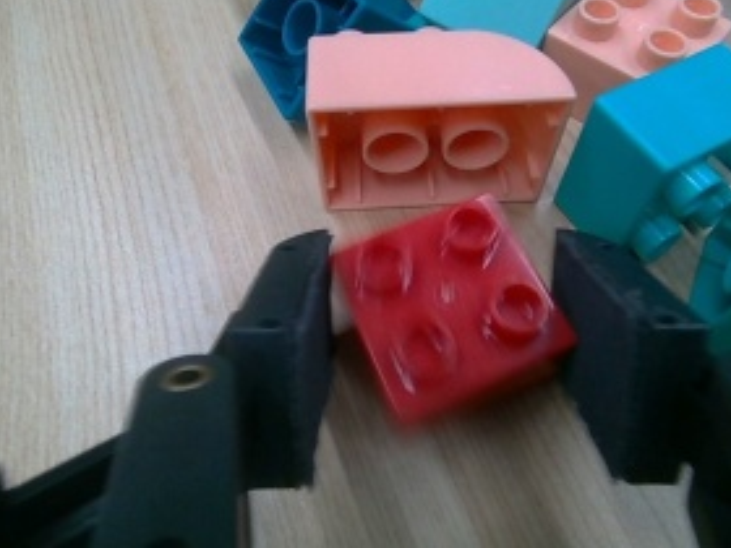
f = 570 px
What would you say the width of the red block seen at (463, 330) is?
2.8 cm.
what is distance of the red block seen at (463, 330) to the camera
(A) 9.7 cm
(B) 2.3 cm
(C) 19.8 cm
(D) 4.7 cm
(A) 9.7 cm
